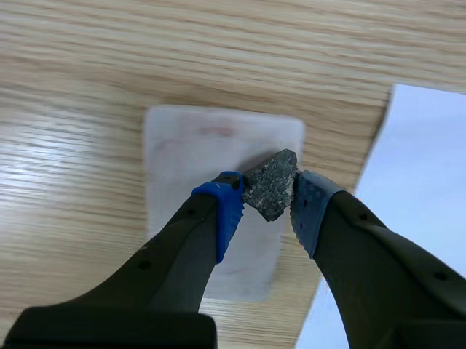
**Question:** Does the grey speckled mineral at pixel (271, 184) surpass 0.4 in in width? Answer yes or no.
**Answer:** yes

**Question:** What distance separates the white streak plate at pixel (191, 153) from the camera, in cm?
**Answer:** 12.0

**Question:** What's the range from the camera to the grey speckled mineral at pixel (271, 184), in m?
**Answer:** 0.129

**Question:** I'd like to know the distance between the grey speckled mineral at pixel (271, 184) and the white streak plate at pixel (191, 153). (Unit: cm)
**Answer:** 3.8

